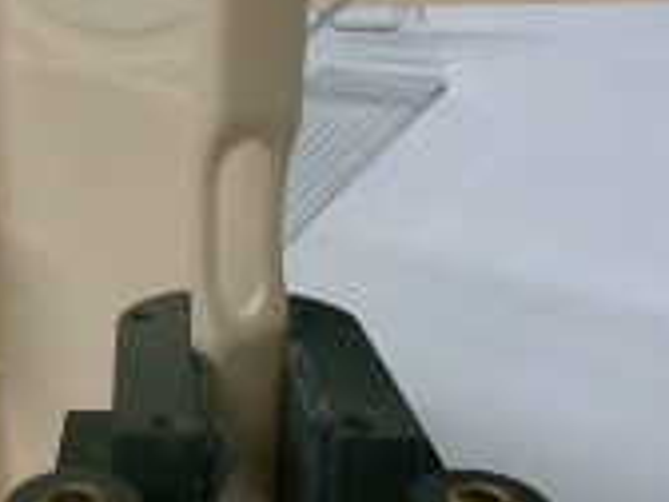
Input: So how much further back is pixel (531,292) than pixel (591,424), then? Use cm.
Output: 4.8cm
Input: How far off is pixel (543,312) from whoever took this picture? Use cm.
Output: 30.7cm
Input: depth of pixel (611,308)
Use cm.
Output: 29.8cm
